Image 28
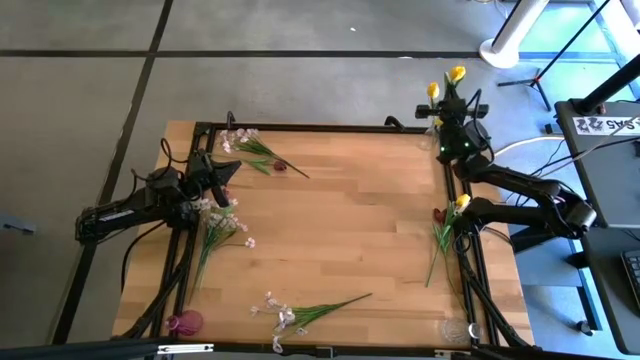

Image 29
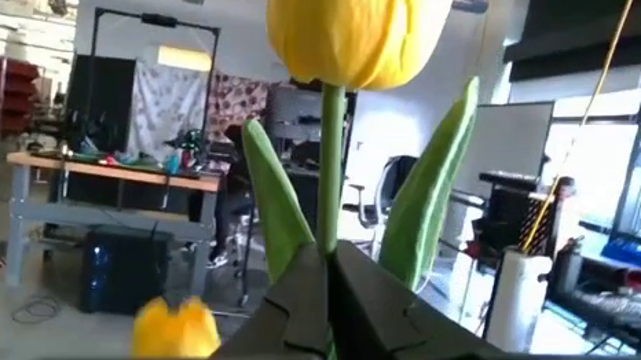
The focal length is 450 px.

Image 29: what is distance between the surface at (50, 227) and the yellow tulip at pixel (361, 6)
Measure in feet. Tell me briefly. Around 10.7 feet.
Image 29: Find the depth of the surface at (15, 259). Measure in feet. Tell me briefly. Roughly 8.5 feet.
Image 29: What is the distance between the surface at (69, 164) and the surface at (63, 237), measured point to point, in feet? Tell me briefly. Estimated: 2.1 feet.
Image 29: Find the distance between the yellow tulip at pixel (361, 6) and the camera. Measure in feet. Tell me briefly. Roughly 0.3 feet.
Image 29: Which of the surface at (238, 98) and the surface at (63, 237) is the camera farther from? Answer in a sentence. The surface at (238, 98) is the more distant one.
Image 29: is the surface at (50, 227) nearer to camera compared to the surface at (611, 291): nope
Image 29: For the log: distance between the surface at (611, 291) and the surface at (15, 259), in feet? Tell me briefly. Around 10.2 feet, point to point.
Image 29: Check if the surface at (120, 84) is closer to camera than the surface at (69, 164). nope
